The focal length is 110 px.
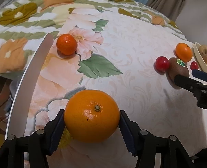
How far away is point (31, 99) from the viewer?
0.119 m

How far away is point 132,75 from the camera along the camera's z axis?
0.573 ft

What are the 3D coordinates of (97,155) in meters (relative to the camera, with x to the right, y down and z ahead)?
(-0.005, 0.087, 0.107)

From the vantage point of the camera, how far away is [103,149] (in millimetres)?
113

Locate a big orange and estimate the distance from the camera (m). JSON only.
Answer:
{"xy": [91, 115], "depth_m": 0.085}

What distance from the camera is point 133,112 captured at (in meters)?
0.145

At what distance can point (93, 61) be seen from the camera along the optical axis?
17.2cm

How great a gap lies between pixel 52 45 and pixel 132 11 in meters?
0.841

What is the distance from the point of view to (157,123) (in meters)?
0.144

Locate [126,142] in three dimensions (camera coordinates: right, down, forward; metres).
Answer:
(0.021, 0.051, 0.081)

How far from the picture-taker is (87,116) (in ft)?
0.275

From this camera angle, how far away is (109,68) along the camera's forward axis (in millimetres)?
171

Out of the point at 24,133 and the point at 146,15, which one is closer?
the point at 24,133

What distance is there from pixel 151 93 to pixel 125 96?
50mm

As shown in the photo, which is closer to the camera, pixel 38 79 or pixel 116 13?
pixel 38 79

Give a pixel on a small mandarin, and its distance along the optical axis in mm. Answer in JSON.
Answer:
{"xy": [67, 44], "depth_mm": 147}

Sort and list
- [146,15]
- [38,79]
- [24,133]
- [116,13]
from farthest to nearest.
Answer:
[146,15] → [116,13] → [38,79] → [24,133]

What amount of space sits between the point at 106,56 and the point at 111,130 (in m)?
0.129

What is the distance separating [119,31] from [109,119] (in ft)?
0.697
